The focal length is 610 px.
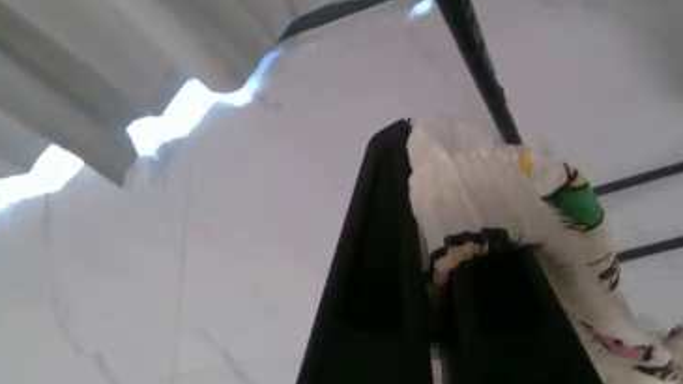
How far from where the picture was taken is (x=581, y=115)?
127.7 centimetres

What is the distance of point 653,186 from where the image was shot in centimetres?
115.1

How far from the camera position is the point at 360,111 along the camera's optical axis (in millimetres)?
1534

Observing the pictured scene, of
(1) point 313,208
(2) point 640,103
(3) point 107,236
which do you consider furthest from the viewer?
(3) point 107,236

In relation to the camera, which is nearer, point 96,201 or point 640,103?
point 640,103

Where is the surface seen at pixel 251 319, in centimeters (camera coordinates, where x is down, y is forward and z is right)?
(28.7, 141.0, -20.1)

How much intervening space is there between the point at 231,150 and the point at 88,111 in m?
0.419

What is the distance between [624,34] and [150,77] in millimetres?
1218

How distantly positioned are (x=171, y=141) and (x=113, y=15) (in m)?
0.395

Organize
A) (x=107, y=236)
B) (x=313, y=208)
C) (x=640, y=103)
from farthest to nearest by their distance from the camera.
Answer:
1. (x=107, y=236)
2. (x=313, y=208)
3. (x=640, y=103)

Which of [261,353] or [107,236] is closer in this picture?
[261,353]

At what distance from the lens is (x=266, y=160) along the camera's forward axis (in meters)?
1.597

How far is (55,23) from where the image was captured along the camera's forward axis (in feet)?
4.840

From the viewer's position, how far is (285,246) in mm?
1460

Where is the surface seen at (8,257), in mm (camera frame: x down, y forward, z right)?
(192, 1847, -982)

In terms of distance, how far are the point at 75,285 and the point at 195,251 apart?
0.383 m

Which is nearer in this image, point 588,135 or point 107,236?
point 588,135

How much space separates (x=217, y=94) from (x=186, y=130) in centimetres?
13.7

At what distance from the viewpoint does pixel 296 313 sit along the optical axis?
4.468 feet

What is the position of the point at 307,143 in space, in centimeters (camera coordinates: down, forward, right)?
(-12.6, 156.4, -8.4)

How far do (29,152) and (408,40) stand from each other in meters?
1.180

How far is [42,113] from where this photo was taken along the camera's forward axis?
61.84 inches

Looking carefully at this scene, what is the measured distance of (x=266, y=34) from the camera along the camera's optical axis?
68.02 inches
